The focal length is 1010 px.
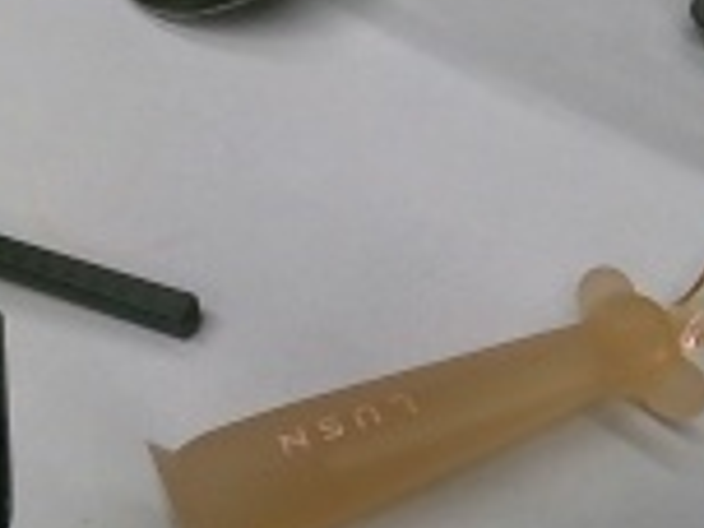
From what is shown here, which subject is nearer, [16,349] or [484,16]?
[16,349]

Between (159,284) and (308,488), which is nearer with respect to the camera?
(308,488)

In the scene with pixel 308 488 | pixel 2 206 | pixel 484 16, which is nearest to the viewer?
pixel 308 488

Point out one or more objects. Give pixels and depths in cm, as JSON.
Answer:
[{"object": "orange plastic spoon", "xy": [497, 414], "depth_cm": 14.2}]

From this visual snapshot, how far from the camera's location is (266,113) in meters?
0.20

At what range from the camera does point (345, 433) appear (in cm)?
13.3

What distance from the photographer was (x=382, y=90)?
201 mm

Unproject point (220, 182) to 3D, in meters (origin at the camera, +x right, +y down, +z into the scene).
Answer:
(-0.025, -0.015, 0.185)

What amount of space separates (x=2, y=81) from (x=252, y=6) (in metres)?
0.06

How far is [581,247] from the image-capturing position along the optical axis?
0.566 ft

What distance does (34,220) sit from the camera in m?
0.18

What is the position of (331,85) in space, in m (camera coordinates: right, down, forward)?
(-0.005, -0.035, 0.202)

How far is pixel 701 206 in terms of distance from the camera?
178 millimetres

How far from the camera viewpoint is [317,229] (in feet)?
0.58

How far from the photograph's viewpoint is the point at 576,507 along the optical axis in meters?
0.14

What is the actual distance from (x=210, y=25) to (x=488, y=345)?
0.10 metres

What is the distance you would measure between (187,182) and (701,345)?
0.09 m

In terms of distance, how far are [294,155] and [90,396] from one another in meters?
0.06
